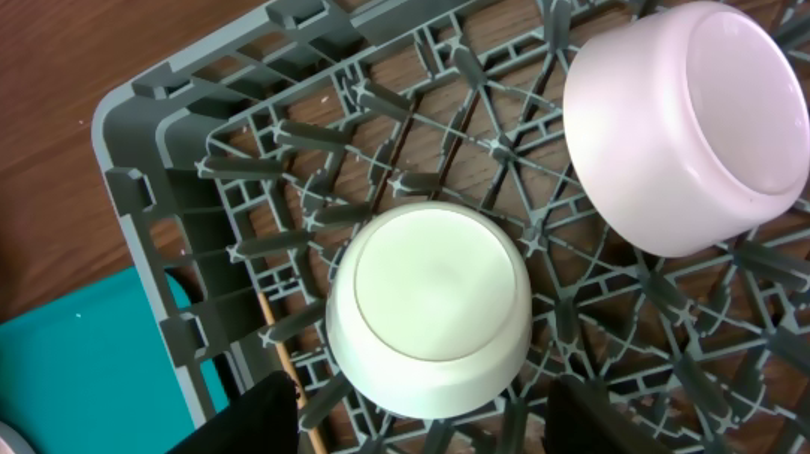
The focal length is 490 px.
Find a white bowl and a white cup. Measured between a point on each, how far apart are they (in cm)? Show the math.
White bowl: at (429, 300), depth ≈ 23.7 cm
White cup: at (688, 120), depth ≈ 18.2 cm
Gap across the image ≈ 12.3 cm
Depth gap = 23.7 − 18.2 = 5.5 cm
Distance = √(gap across the image² + depth gap²) = √(12.3² + 5.5²) = 13.5 cm
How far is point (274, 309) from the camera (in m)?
0.360
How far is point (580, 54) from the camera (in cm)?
22.6
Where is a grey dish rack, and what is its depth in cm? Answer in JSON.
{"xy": [203, 139], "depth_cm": 35.6}
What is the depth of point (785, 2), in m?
0.273
